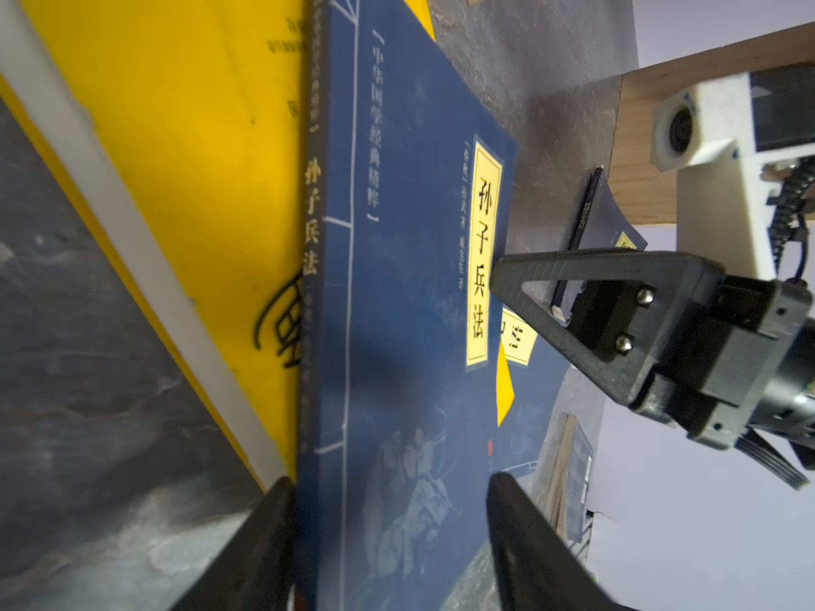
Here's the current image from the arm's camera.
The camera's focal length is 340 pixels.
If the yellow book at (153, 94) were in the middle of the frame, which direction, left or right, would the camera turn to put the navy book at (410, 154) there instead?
right
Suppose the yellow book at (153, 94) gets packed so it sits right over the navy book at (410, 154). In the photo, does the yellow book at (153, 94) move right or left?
right
